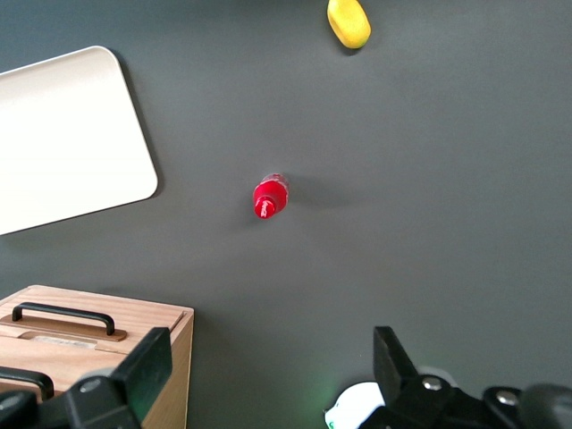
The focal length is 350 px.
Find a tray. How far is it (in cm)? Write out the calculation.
Pixel: (63, 134)
Edge pixels: (42, 62), (81, 214)
Apparent size = sqrt((81 - 42)^2 + (214 - 62)^2) = 157 px
True size ≈ 26.6 cm
Depth = focal length * true size / apparent size = 350 * 26.6 / 157 = 59.3 cm
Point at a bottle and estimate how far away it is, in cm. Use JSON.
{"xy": [270, 197], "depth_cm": 47.0}
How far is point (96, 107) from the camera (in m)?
0.59
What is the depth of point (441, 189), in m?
0.61
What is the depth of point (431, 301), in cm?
65.6
